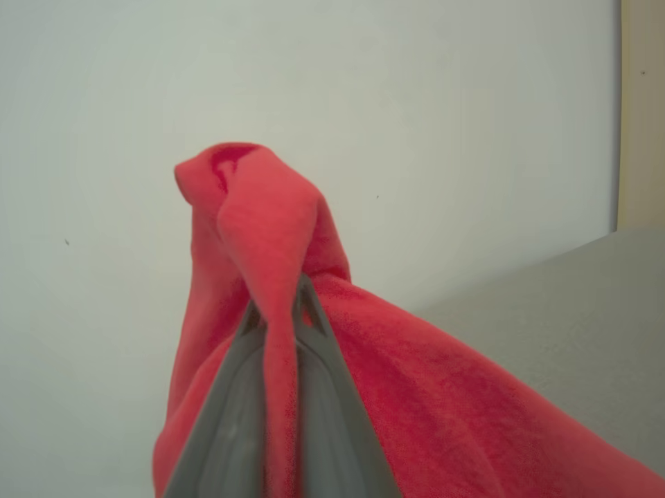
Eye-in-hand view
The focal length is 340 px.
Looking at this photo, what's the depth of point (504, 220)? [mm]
812 mm

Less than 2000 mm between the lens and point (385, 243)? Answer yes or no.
yes

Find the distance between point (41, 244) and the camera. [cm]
43.8 cm

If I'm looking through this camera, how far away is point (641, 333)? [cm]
38.3 cm

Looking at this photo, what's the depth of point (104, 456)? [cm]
51.2 cm

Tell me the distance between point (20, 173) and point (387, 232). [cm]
59.9 cm

